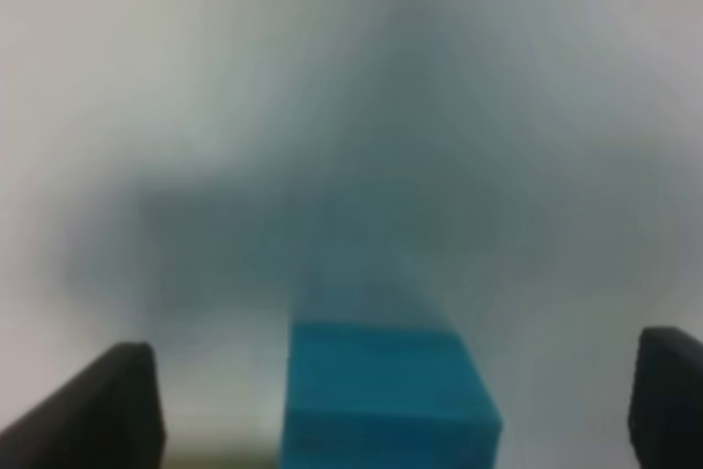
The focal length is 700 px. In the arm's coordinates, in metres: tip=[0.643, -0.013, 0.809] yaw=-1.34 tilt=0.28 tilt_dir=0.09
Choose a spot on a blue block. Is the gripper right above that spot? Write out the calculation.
Blue block: pixel (382, 419)
Going straight down, the gripper lands at: (361, 303)
Gap right in the image ~ 0.002 m
Gap up in the image ~ -0.013 m
Image right, in the arm's axes = (cos(yaw), sin(yaw)) = (cos(-1.34), sin(-1.34)) = (0.229, -0.973)
Image up, in the arm's axes = (-sin(yaw), cos(yaw)) = (0.973, 0.229)
Move = gap right * image right + gap up * image up = 0.002 * (0.229, -0.973) + (-0.013) * (0.973, 0.229) = (-0.012, -0.005) m
Goal = tip + move = (0.643, -0.013) + (-0.012, -0.005) = (0.631, -0.018) m
Distance to move = sqrt((-0.012)**2 + (-0.005)**2) = 0.013 m
Lined up (within 0.02 m)? 0.013 < 0.02, so yes
